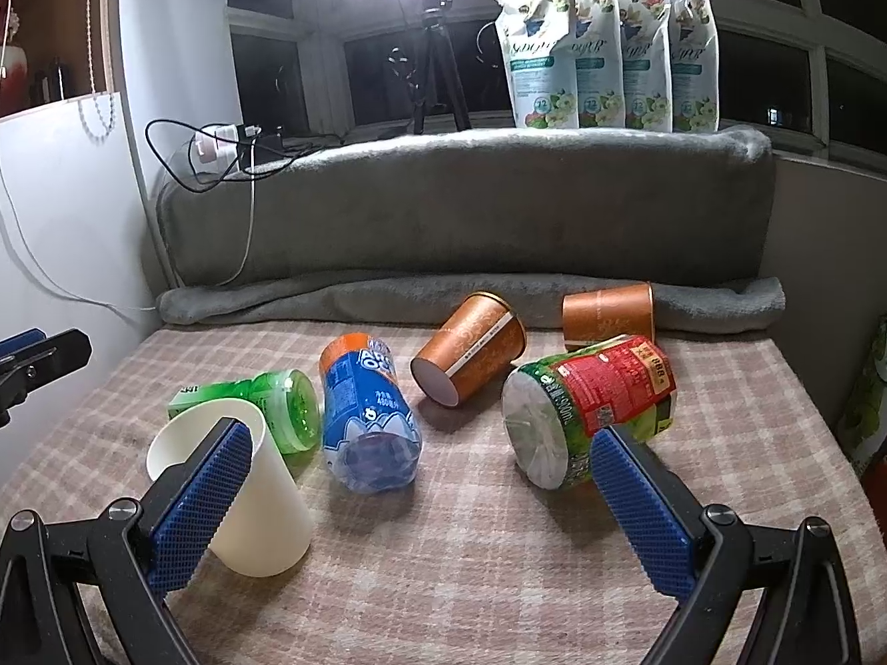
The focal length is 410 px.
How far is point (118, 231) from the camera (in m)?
0.520
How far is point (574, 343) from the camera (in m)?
0.355
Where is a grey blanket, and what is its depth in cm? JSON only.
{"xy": [470, 207], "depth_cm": 43.3}
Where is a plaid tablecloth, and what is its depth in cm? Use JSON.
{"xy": [483, 587], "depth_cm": 18.9}
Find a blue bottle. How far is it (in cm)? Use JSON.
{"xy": [370, 420], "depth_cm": 24.3}
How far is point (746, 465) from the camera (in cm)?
21.0
